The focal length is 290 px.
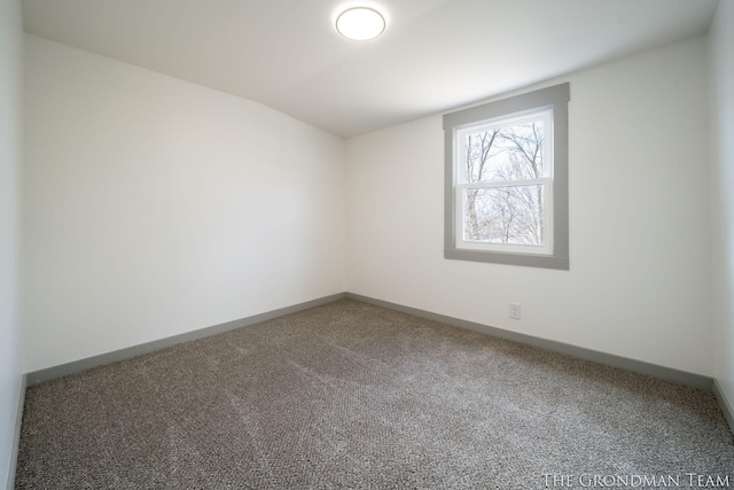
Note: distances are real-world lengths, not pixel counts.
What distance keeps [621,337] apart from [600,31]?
206cm

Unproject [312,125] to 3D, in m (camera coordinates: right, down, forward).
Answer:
(-0.68, -1.50, 3.66)

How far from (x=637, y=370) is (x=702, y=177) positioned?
134cm

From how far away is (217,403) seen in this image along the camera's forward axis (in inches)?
68.6

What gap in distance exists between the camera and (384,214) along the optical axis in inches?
144

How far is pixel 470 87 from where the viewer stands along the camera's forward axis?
254 cm

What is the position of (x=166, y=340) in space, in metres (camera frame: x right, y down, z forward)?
(-1.72, 0.82, 2.51)

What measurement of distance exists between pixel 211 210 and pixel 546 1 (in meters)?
2.92

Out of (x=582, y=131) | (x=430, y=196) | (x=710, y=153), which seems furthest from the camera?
(x=430, y=196)

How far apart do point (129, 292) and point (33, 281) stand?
0.52 m

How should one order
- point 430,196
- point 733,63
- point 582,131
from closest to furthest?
point 733,63, point 582,131, point 430,196

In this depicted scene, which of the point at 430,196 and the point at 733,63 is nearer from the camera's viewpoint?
the point at 733,63

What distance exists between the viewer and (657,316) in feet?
6.54

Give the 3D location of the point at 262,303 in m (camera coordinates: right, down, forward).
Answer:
(-1.15, 0.64, 3.21)

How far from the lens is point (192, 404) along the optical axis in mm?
1727

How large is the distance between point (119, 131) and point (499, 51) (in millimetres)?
2874

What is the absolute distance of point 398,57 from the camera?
2146mm

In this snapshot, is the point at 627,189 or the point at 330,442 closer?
the point at 330,442

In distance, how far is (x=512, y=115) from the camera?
2641 mm

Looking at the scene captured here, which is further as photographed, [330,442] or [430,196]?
[430,196]

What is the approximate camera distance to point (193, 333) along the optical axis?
267 centimetres

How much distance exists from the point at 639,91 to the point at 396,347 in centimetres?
259

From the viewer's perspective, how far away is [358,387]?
6.30ft
